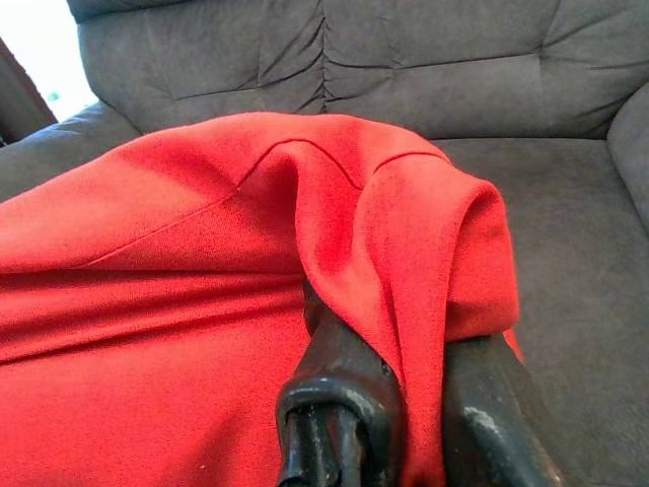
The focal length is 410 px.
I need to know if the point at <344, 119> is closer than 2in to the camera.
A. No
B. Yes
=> A
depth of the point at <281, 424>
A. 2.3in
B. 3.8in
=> A
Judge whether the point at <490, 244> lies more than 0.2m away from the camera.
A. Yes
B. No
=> B
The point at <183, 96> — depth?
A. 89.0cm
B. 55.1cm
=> A
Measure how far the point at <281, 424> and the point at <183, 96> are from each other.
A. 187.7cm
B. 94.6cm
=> B
